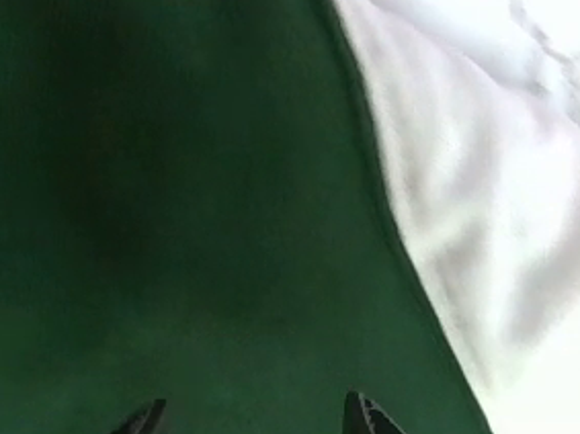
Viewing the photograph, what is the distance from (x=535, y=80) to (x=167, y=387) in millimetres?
105

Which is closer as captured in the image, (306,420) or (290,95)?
(290,95)

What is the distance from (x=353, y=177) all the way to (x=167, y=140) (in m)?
0.04

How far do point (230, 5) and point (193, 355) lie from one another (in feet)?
0.23

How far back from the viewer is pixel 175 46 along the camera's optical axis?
5.44 inches

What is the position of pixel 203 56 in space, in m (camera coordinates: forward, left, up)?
(0.140, 0.015, 0.027)

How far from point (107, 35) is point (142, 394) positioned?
0.243 feet

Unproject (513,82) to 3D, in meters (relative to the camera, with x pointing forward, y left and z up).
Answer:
(0.181, -0.048, 0.029)

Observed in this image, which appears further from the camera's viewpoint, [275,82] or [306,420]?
[306,420]

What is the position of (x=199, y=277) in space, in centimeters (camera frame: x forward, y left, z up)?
(15.8, 1.8, -1.2)

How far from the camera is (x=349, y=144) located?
0.506ft

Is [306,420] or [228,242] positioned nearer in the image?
[228,242]

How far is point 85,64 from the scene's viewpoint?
135mm

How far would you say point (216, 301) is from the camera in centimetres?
16.2

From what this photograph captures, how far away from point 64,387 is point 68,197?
4.2 cm

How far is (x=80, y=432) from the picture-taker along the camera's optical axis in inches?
6.48

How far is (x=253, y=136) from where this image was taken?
0.487ft

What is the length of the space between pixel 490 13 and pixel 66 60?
9.0 centimetres

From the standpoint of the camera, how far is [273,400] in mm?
176

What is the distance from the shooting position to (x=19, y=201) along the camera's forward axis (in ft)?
0.46

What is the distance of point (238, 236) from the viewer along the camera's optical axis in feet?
0.51
